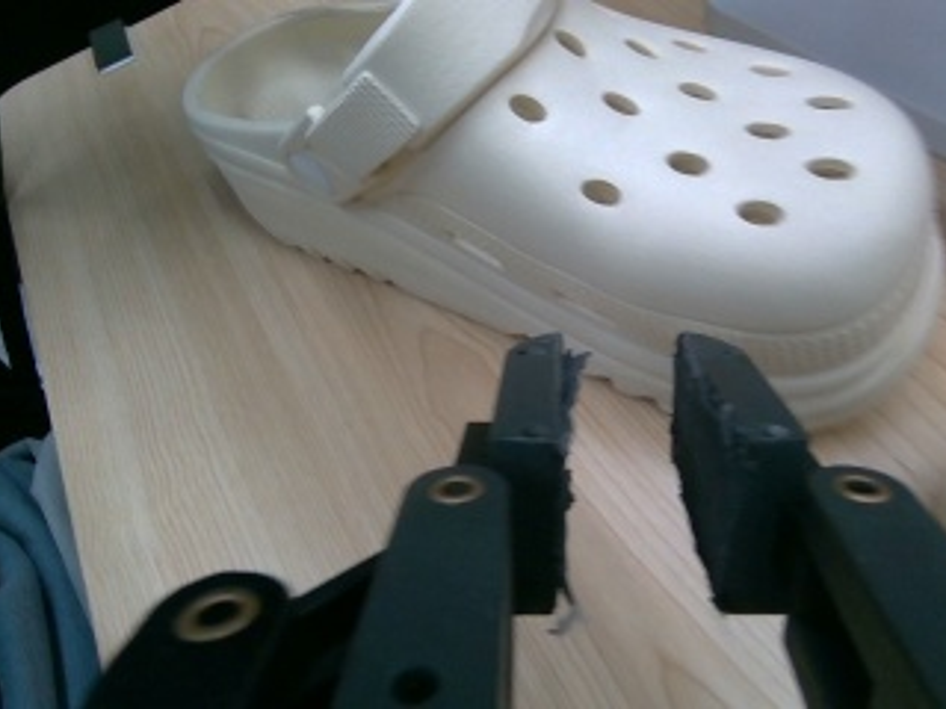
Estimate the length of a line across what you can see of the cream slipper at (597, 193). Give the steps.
True size ≈ 25.6 cm
Edge pixels: (188, 83), (941, 287)
Apparent size = √((941 - 188)² + (287 - 83)²) = 780 px
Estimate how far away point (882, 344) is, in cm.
15.7
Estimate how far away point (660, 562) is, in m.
0.166
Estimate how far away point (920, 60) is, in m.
0.233
